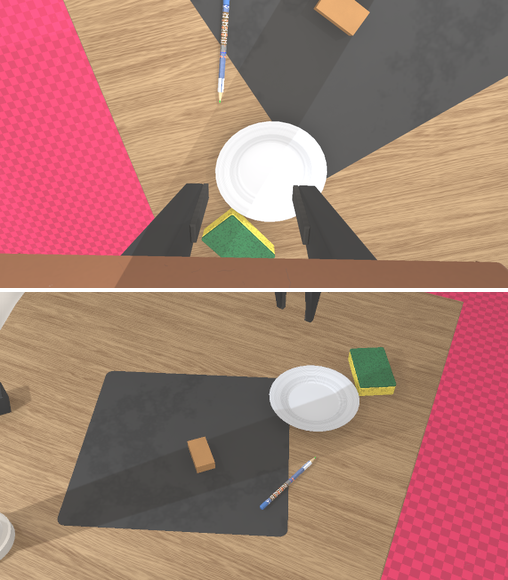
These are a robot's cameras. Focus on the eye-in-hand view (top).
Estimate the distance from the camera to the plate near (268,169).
~45 centimeters
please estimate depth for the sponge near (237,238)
~46 centimeters
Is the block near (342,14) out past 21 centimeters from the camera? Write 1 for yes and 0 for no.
1
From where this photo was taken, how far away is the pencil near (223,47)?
~38 centimeters
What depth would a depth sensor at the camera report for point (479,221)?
~48 centimeters
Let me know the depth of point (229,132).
~43 centimeters
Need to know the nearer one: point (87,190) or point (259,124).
point (259,124)
